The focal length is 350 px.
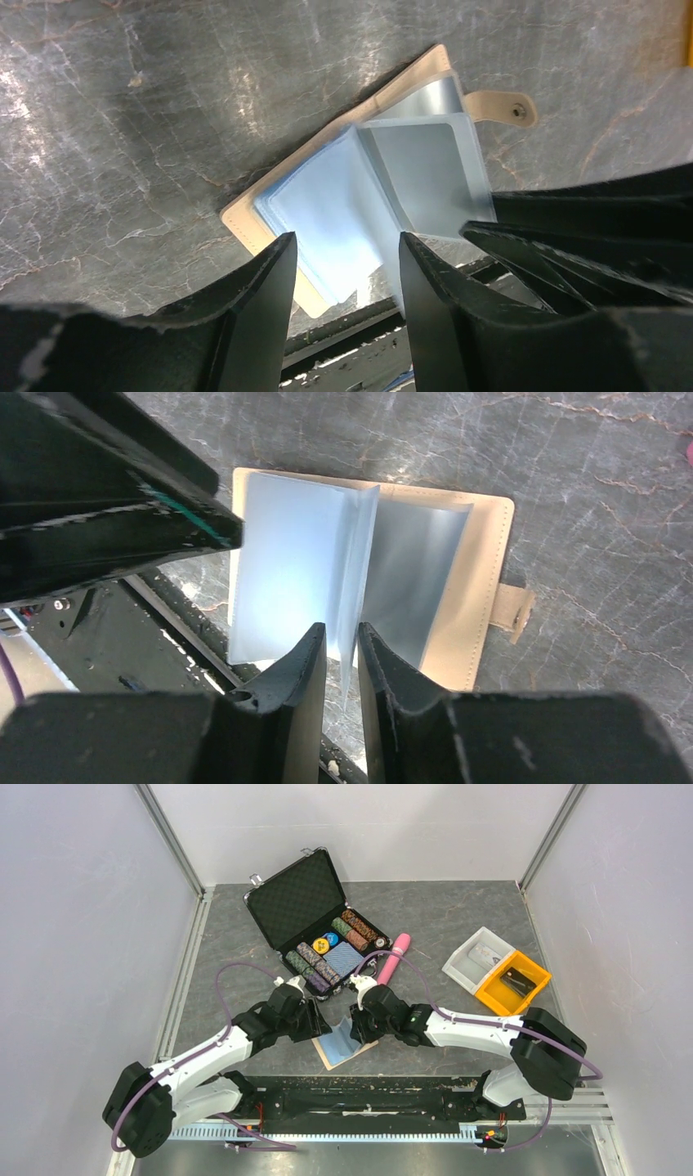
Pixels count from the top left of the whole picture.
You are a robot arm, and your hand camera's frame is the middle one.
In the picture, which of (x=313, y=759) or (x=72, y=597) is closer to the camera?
(x=313, y=759)

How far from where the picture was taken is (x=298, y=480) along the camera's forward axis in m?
0.198

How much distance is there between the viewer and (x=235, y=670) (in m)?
0.256

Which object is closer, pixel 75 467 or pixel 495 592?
pixel 75 467

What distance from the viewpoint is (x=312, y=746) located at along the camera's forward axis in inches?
3.34

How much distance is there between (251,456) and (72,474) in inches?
4.97

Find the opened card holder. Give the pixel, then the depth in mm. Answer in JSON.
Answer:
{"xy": [486, 572], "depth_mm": 173}

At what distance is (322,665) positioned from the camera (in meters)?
0.113

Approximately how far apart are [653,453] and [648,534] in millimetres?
34

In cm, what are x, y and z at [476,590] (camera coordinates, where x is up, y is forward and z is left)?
(-0.1, 17.6, -6.6)

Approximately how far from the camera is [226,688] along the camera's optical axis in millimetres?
254

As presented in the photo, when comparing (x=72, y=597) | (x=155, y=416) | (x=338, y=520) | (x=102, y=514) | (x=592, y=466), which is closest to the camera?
(x=102, y=514)

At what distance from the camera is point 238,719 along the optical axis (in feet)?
0.128

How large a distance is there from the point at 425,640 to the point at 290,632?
81 mm

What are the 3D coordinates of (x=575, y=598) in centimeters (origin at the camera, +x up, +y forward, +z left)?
(-0.4, 16.5, -10.9)

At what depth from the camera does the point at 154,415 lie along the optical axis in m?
0.236

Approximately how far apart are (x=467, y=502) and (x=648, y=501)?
0.074 m

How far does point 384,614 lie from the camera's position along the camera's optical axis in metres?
0.193

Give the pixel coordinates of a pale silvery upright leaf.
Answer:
[364,556]
